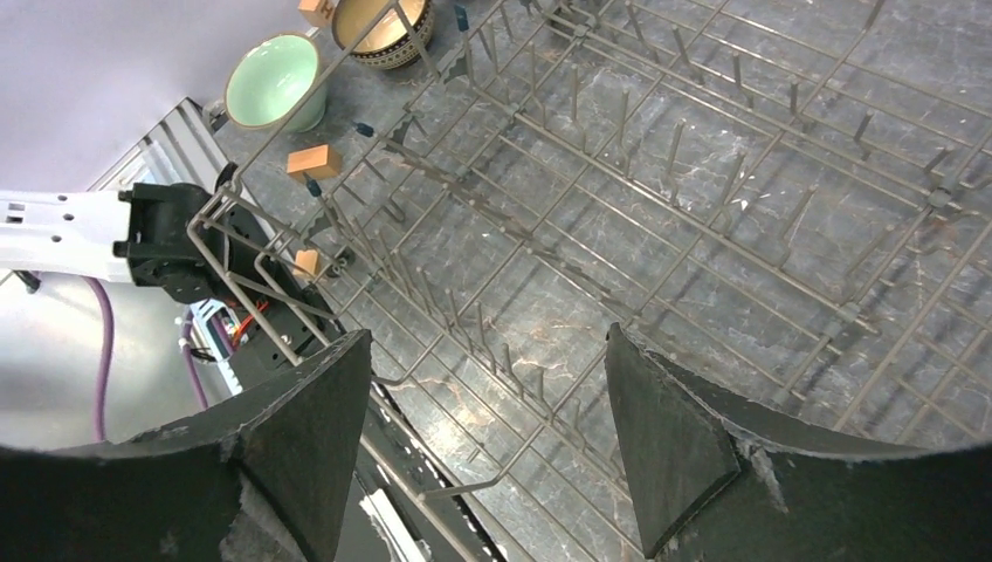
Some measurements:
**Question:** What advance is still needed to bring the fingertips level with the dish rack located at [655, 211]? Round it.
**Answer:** approximately 24 cm

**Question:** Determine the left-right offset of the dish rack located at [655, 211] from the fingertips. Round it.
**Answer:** 14 cm right

